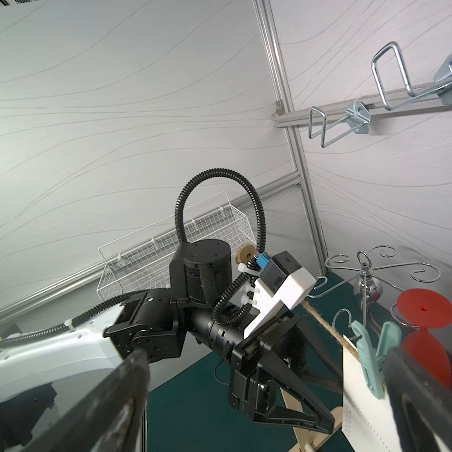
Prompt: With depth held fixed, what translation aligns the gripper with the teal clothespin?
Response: Slide 7.8 centimeters to the right and 8.7 centimeters down.

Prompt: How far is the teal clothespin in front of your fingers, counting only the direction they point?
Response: Something like 6.2 centimeters.

